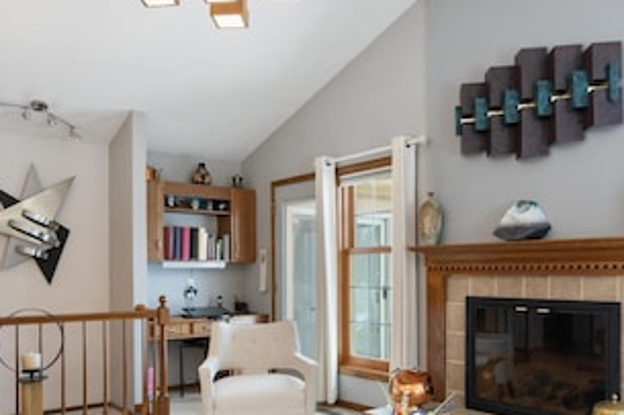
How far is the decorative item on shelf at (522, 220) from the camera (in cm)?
372.3
